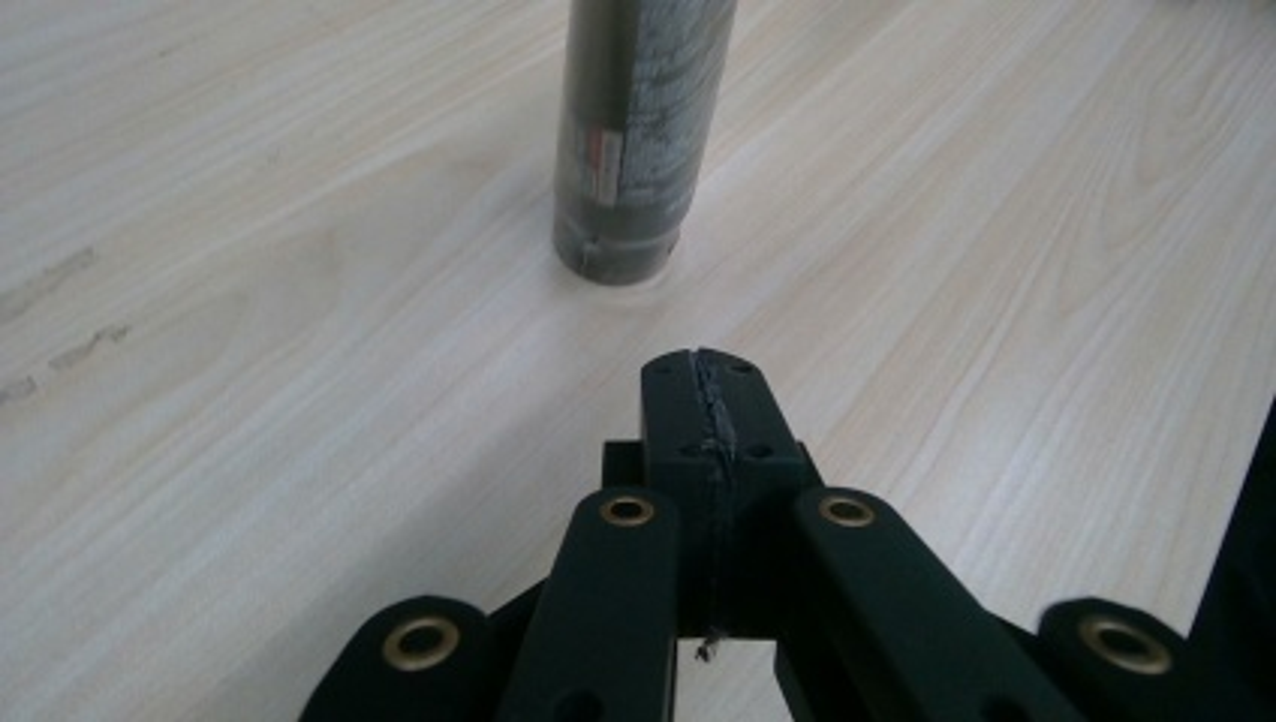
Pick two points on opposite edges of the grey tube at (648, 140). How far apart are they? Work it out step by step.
Real size ≈ 3.6 cm
Opposite edges: (557, 132), (704, 146)
Apparent size = √((704 - 557)² + (146 - 132)²) = 148 px
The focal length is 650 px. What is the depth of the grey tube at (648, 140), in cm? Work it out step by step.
Depth = focal length · real size / apparent size = 650 · 3.6 / 148 = 15.8 cm
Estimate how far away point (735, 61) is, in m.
0.248
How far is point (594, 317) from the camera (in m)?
0.191
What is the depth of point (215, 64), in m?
0.212
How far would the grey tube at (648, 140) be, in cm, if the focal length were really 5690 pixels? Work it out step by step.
Depth = focal length · real size / apparent size = 5690 · 3.6 / 148 = 138.4 cm
